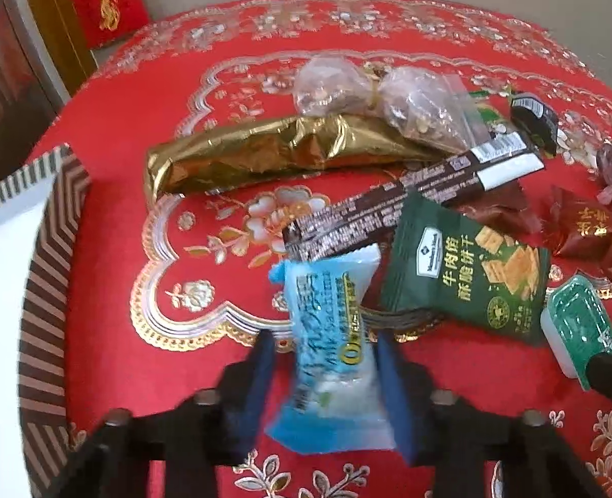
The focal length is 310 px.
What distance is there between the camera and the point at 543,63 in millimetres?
286

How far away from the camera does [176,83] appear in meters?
0.259

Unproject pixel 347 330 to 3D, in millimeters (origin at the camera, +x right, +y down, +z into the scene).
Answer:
(15, 29, 107)

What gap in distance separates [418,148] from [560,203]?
0.324 feet

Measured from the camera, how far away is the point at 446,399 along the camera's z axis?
0.073 m

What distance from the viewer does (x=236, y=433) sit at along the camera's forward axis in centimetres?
6.9

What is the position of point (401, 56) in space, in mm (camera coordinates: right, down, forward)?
(94, -197, 264)

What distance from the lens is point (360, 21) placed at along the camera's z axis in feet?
1.064

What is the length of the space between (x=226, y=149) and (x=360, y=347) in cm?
11.1

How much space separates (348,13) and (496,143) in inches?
13.82

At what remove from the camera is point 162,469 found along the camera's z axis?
103mm

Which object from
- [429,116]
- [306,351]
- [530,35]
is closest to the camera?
[306,351]

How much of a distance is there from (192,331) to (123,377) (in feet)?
0.148

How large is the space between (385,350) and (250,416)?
5.2cm

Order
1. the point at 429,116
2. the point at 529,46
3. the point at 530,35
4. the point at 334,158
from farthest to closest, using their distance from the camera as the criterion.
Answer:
the point at 530,35
the point at 529,46
the point at 334,158
the point at 429,116

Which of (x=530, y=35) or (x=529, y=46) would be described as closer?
(x=529, y=46)

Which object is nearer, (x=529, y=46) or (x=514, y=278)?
(x=514, y=278)

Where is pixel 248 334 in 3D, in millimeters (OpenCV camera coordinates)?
(-26, 38, 134)

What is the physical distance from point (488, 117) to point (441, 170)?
8.7cm

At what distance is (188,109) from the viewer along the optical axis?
0.755ft

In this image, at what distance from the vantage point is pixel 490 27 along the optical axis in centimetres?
34.8

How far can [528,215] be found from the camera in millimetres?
143

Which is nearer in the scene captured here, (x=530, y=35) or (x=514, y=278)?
(x=514, y=278)
